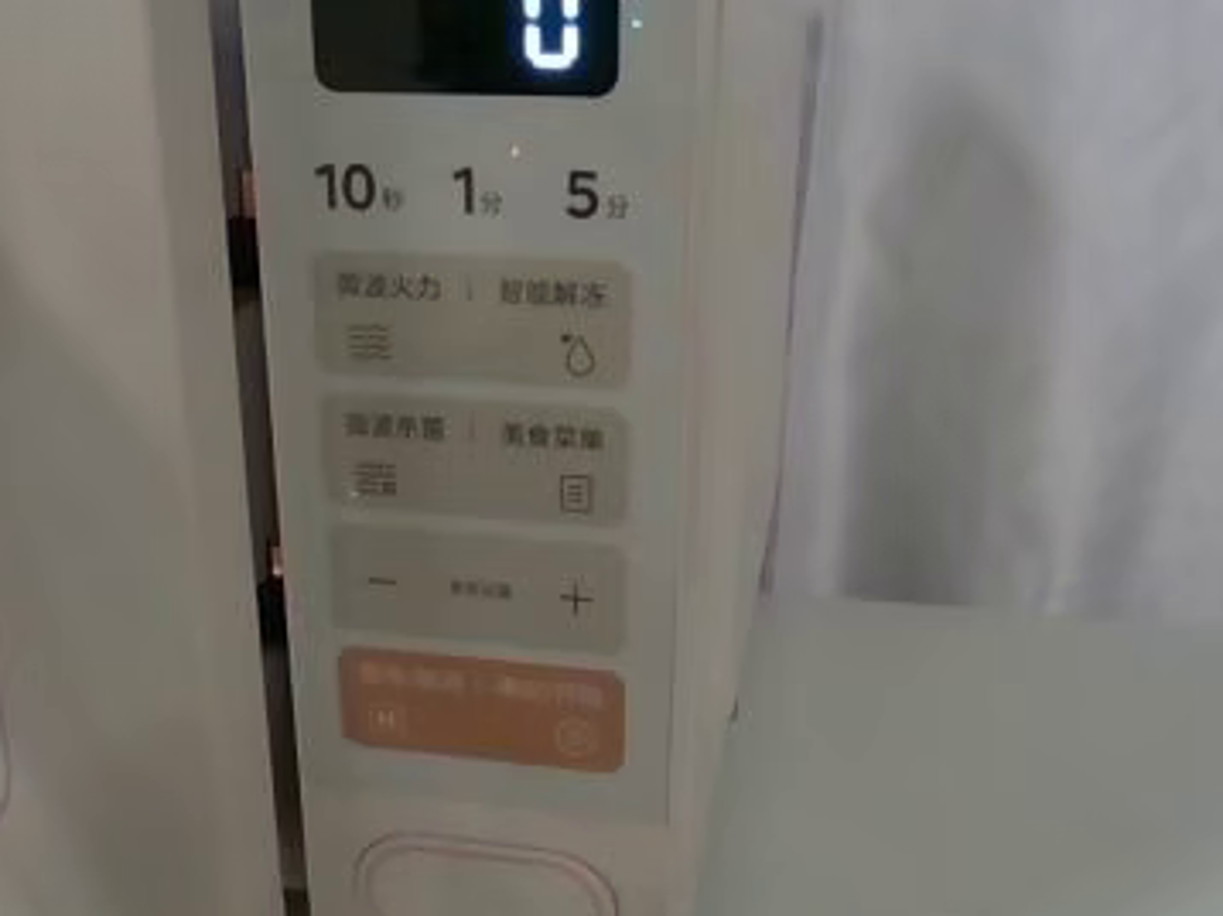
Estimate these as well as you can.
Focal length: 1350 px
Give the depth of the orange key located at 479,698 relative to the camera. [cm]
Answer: Around 27.1 cm.
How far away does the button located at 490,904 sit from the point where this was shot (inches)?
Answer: Around 11.4 in.
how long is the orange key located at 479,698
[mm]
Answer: Around 58 mm.
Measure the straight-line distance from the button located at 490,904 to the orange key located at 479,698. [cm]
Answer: Around 5.1 cm.
